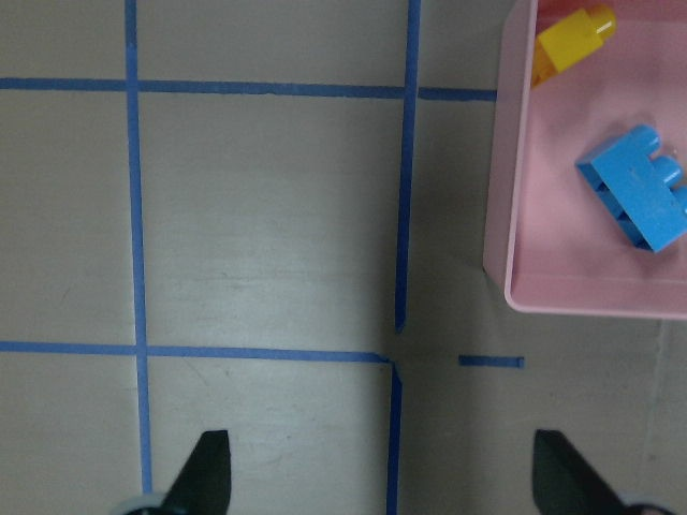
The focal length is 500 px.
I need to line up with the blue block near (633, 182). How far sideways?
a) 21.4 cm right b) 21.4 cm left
a
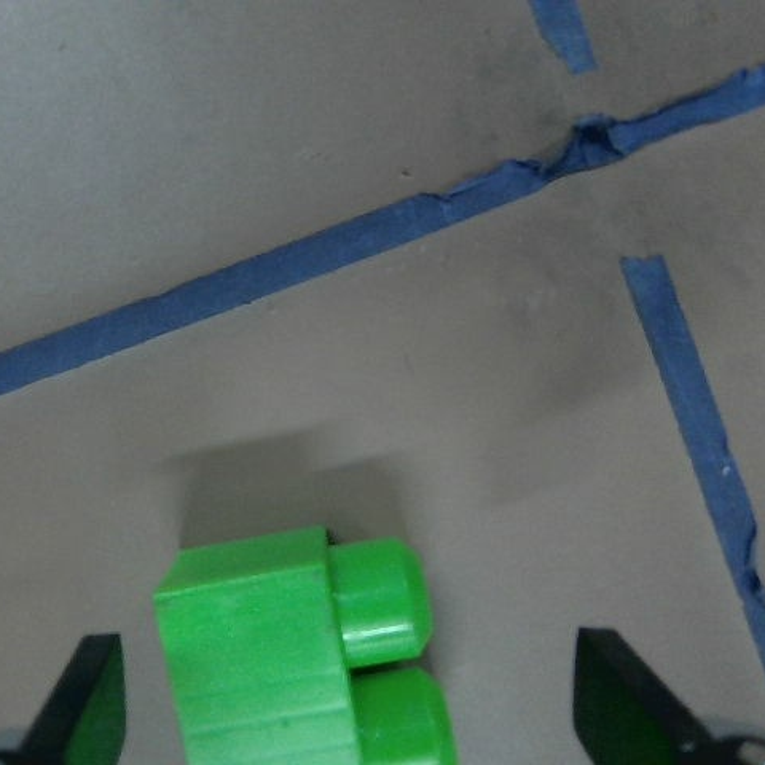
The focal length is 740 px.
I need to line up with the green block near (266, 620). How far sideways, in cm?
1.7 cm left
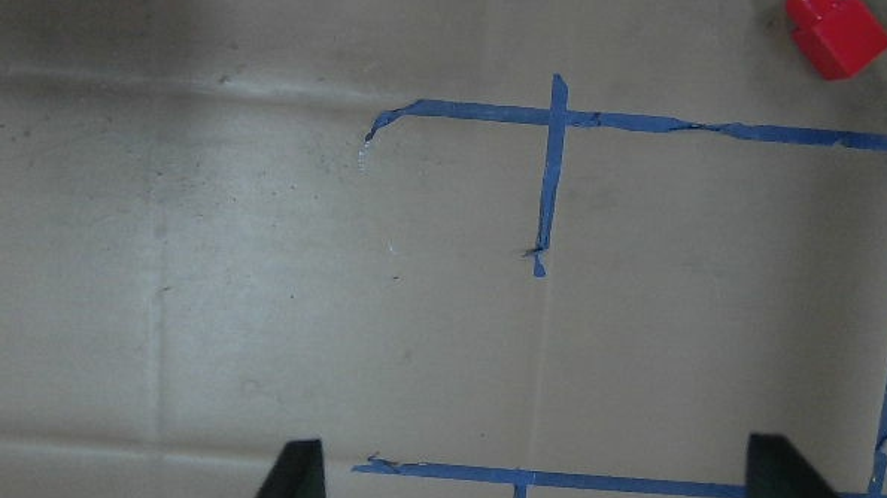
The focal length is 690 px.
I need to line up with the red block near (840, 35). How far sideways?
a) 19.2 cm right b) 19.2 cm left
a
